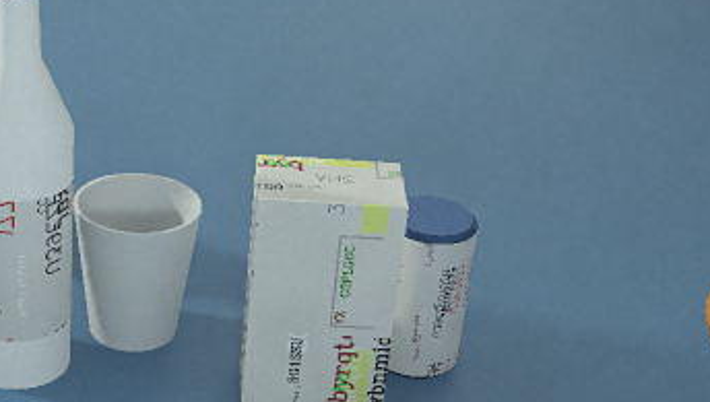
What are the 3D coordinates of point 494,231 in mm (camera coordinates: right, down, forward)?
(120, 27, 1413)

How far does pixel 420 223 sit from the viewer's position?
115.9 centimetres

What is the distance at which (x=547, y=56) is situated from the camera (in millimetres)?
1767

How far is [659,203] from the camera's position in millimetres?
1491

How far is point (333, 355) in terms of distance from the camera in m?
1.118

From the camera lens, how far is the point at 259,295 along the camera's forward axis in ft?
3.580

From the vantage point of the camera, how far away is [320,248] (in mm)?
1076

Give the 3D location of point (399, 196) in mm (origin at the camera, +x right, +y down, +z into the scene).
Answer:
(29, -3, 1077)

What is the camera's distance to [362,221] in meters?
1.068

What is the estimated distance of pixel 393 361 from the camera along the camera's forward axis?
3.928 ft

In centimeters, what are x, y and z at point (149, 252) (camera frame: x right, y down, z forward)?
(-14.4, 3.6, 114.7)

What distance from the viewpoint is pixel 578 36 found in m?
1.828
